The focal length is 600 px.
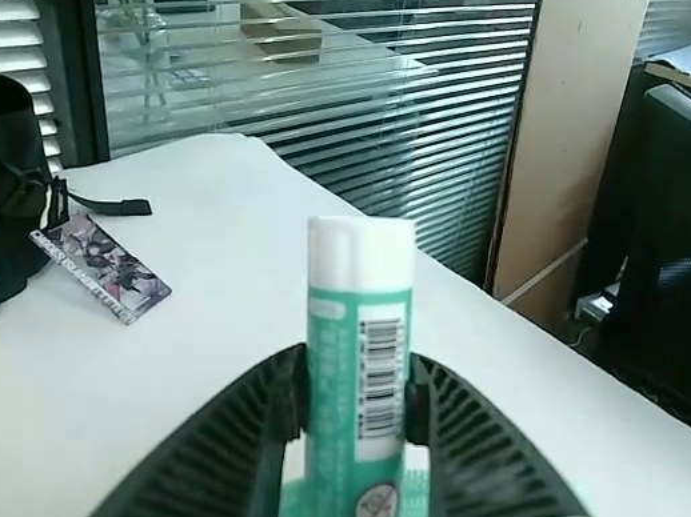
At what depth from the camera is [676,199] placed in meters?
0.483

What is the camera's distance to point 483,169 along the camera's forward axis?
117.3 cm

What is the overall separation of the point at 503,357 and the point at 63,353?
0.320 meters

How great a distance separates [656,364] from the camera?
0.593 m

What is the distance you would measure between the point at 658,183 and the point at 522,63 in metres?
0.673

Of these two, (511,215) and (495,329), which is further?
(511,215)

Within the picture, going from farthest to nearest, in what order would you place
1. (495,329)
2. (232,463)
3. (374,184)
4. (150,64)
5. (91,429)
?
(374,184) → (150,64) → (495,329) → (91,429) → (232,463)

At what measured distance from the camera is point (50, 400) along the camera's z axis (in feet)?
1.269

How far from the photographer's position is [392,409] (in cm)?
12.5

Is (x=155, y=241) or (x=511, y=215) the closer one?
(x=155, y=241)

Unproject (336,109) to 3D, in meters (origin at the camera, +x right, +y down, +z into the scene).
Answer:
(-0.012, -0.209, 0.851)

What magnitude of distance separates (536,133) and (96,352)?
0.908 metres

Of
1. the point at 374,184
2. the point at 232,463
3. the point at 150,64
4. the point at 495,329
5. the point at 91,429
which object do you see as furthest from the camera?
the point at 374,184

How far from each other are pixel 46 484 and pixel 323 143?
23.93 inches

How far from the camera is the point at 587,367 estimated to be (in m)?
0.473

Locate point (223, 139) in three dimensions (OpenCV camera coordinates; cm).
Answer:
(-13.7, -13.5, 69.1)

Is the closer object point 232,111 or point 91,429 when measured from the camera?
point 91,429

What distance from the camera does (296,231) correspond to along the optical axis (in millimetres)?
568

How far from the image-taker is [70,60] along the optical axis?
0.559 metres

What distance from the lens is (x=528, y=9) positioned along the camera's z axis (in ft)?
3.391

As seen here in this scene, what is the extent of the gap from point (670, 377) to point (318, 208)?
0.388 metres

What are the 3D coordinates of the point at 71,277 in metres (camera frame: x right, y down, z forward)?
(-0.210, 0.015, 0.475)

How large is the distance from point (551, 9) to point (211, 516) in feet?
3.432
